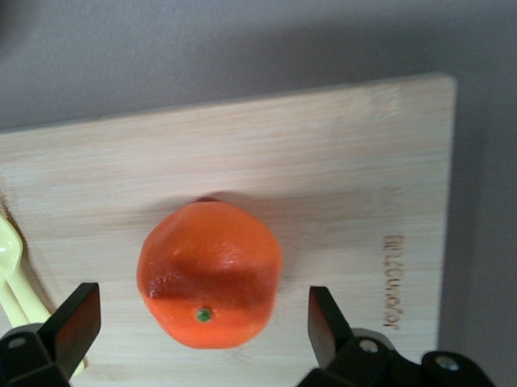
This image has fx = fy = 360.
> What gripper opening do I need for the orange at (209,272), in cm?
Just about 6.9 centimetres.
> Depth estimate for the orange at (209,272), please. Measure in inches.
It's about 6.3 inches away.
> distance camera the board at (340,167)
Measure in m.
0.189 metres.
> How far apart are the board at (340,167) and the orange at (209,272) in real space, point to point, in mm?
88 millimetres or so.
